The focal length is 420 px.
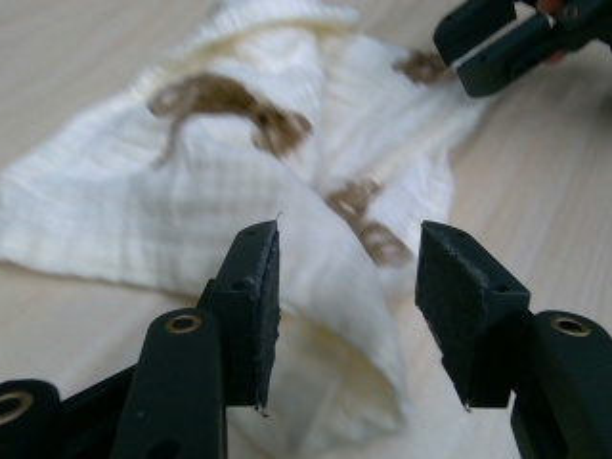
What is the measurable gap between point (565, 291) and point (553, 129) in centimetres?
11.0

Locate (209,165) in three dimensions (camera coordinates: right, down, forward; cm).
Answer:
(-3.6, -2.4, 15.8)

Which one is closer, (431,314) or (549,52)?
(431,314)

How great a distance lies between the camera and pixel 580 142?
242mm

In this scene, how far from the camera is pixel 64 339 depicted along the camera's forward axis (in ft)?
0.486

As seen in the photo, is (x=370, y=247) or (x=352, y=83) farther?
(x=352, y=83)

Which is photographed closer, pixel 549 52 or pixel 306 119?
pixel 306 119

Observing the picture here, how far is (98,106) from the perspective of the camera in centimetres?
20.6

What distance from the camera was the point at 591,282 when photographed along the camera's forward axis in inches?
7.52

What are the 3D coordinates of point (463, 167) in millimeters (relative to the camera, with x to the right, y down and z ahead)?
(84, -33, 218)

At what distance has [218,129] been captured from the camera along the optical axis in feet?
0.554

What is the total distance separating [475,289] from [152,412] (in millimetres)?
55

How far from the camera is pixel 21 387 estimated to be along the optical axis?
57 millimetres

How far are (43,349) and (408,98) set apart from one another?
0.214 m

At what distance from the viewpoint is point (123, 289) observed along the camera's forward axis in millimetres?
160

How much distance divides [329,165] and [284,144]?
3.7cm

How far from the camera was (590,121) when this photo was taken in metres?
0.254

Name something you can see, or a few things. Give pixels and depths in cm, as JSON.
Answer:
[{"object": "crumpled cream cloth", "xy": [224, 180], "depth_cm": 15.6}]
